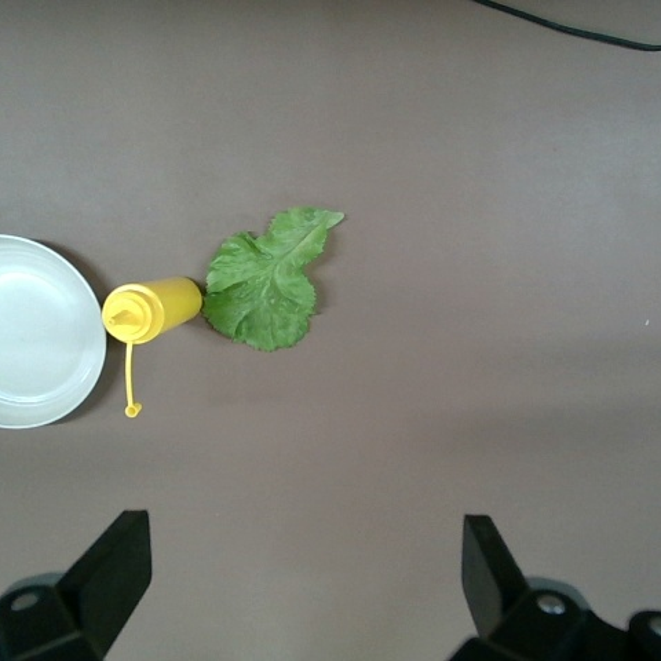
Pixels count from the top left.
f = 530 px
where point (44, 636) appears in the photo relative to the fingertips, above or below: below
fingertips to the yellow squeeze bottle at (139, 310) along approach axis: 25 centimetres
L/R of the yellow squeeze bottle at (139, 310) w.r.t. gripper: left
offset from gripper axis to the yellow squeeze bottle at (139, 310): left 14 centimetres; up 5 centimetres
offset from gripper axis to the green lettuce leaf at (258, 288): left 7 centimetres; up 6 centimetres
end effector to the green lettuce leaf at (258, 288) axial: 38 centimetres
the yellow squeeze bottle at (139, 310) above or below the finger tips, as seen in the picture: above
